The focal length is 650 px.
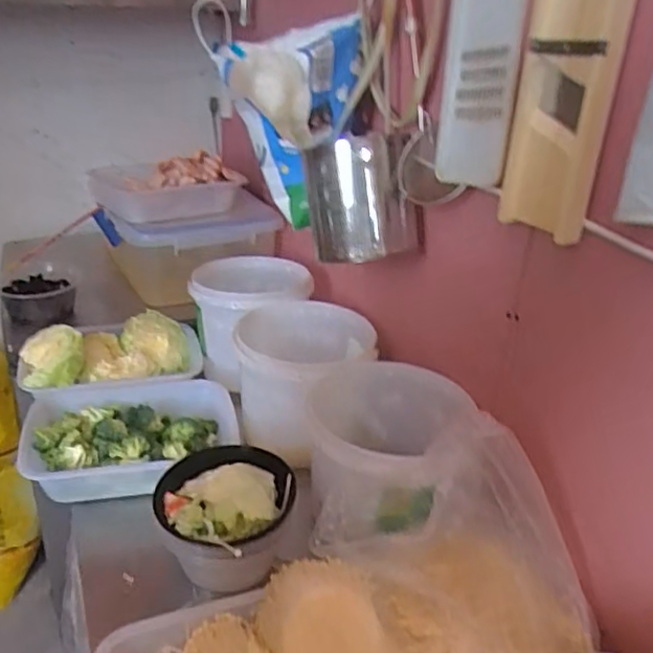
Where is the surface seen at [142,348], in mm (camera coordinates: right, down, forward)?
(-339, 41, 1180)

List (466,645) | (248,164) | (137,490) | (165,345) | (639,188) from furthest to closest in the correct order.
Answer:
(248,164)
(165,345)
(137,490)
(466,645)
(639,188)

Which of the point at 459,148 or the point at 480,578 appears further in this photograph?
the point at 459,148

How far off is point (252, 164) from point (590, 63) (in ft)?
4.699

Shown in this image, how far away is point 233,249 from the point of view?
1.328 meters

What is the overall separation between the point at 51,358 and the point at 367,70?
0.660m

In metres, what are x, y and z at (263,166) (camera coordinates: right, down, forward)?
(-0.097, -0.242, 0.981)

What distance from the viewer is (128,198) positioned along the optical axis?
4.273 ft

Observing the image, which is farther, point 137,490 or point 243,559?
point 137,490

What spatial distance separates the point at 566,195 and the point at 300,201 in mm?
437

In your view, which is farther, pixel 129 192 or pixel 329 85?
pixel 129 192

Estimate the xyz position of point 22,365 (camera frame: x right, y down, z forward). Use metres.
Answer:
(-0.515, 0.066, 1.072)

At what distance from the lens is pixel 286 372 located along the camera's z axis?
0.907 m

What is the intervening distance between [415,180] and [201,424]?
47.7 cm

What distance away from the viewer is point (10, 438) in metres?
1.555

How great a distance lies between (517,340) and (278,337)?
1.323ft

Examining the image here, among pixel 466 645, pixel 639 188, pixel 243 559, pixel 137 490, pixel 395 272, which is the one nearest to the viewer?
pixel 639 188

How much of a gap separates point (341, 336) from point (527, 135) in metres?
0.478

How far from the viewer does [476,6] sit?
71.9 cm

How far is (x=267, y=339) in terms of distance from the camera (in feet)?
3.405

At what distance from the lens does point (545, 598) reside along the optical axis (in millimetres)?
678

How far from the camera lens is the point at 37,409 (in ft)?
3.287

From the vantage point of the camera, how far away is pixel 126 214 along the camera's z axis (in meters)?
1.328
